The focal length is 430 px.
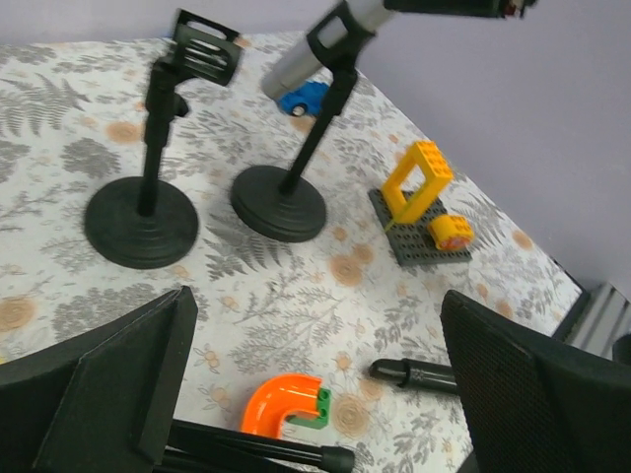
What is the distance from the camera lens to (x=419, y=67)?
0.825m

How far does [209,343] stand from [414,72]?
678 mm

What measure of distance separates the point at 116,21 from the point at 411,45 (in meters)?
0.521

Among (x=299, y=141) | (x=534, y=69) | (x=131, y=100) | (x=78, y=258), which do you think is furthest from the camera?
(x=534, y=69)

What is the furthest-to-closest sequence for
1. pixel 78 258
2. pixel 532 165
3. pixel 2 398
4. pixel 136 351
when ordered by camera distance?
pixel 532 165 → pixel 78 258 → pixel 136 351 → pixel 2 398

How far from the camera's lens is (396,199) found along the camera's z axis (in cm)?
60.2

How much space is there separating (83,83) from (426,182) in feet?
1.484

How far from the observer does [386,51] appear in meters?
0.860

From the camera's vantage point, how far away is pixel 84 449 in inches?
3.18

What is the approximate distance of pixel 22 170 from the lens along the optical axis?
1.414 ft

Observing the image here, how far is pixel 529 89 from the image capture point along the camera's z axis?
706mm

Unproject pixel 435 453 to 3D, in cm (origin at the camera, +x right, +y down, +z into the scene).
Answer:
(12.0, 21.7, 41.6)

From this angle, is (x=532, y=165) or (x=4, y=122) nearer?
(x=4, y=122)

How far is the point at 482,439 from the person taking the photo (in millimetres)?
109

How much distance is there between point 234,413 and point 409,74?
28.42 inches

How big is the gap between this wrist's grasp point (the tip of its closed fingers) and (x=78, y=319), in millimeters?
303

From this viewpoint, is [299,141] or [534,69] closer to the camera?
[299,141]

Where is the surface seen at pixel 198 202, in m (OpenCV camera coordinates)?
(-0.135, -0.039, 0.494)

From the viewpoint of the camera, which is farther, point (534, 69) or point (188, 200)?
point (534, 69)

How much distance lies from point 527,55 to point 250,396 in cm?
67.7

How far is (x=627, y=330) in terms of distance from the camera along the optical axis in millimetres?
666

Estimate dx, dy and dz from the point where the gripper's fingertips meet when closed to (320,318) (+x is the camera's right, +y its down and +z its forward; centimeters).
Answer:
(0.6, 6.9, 31.2)

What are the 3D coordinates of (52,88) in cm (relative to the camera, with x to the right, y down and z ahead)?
(-31.8, -17.9, 51.4)

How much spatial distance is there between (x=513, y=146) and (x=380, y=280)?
41.8cm

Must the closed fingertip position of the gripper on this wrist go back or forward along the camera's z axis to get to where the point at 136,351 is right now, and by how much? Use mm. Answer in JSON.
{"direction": "back", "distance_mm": 46}

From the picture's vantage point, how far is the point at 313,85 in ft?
2.214

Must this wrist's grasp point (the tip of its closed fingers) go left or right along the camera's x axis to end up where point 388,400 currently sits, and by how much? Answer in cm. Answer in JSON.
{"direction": "right", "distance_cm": 7.6}
